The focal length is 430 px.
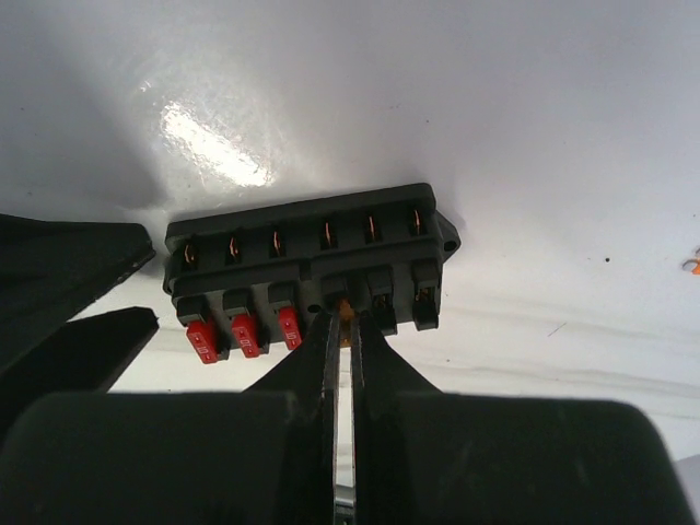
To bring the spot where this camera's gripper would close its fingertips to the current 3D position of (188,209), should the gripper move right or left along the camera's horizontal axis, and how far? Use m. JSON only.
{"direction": "left", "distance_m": 0.050}

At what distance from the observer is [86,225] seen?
12.1 centimetres

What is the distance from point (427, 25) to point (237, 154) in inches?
2.55

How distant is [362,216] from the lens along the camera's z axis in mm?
145

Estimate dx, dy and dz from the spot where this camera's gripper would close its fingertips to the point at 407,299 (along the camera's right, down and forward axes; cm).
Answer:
(2.5, -0.6, 0.3)

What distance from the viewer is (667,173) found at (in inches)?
5.97

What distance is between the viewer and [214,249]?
0.145m

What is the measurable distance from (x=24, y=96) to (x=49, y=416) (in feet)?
0.387

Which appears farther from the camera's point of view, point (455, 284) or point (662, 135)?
point (455, 284)

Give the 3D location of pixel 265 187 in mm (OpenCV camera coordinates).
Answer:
(-29, -25, 141)

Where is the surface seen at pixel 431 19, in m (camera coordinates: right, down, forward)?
(0.020, -0.062, 0.107)

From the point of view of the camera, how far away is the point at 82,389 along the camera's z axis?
0.434 ft

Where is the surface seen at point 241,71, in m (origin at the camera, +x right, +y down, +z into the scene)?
(-0.030, -0.051, 0.113)

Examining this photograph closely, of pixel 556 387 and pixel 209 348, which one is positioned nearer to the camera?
pixel 209 348

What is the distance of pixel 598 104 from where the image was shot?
0.129m

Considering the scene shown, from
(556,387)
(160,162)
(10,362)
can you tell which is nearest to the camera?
(10,362)

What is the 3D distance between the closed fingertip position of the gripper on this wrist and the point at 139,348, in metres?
0.073

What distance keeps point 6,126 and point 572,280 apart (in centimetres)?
21.4

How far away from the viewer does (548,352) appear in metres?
0.241

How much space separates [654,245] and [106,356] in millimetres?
218

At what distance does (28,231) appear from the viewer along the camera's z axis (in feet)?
0.358

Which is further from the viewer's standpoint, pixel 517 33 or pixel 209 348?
pixel 209 348

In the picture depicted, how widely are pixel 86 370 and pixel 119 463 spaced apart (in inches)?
5.09

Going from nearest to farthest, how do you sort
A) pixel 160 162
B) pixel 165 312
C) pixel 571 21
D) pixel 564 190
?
pixel 571 21 < pixel 160 162 < pixel 564 190 < pixel 165 312

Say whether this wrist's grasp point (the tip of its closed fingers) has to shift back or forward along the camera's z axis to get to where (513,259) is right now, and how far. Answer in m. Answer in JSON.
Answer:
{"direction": "forward", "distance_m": 0.030}

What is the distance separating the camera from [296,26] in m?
0.106

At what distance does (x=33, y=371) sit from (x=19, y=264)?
0.052 meters
